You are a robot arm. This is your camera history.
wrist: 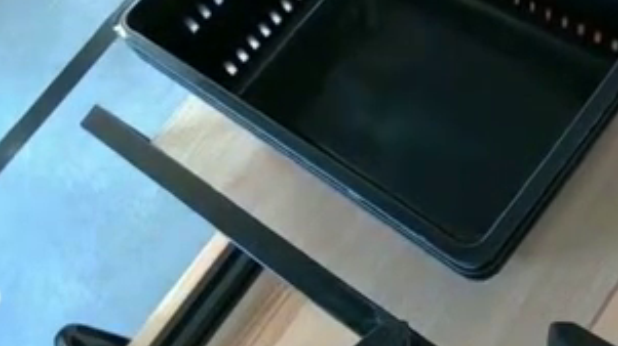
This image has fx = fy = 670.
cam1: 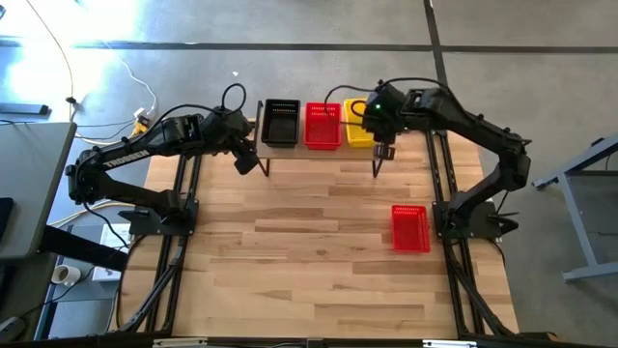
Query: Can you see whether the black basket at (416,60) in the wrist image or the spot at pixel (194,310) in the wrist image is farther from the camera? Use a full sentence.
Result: In terms of distance to the camera, between the black basket at (416,60) in the wrist image and the spot at pixel (194,310) in the wrist image the larger belongs to the spot at pixel (194,310) in the wrist image.
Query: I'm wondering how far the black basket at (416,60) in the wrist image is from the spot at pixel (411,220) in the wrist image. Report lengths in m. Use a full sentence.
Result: Taking depth into account, the spot at pixel (411,220) in the wrist image and the black basket at (416,60) in the wrist image are 0.107 m apart.
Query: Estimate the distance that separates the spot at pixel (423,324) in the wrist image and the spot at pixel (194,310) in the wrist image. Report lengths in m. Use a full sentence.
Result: Going straight from the spot at pixel (423,324) in the wrist image to the spot at pixel (194,310) in the wrist image covers 0.226 m.
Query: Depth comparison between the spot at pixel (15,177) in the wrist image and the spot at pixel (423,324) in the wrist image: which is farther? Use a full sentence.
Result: Between the spot at pixel (15,177) in the wrist image and the spot at pixel (423,324) in the wrist image, the one lying at greater depth is the spot at pixel (15,177) in the wrist image.
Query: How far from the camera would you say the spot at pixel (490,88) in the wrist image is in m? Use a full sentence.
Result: From the lens, the spot at pixel (490,88) in the wrist image is about 0.248 m away.
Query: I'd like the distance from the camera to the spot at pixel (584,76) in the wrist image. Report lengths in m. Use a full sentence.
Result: Along the camera's viewing axis, the spot at pixel (584,76) in the wrist image is 0.234 m out.
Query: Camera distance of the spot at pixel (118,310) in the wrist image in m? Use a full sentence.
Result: The spot at pixel (118,310) in the wrist image is at a depth of 1.535 m.
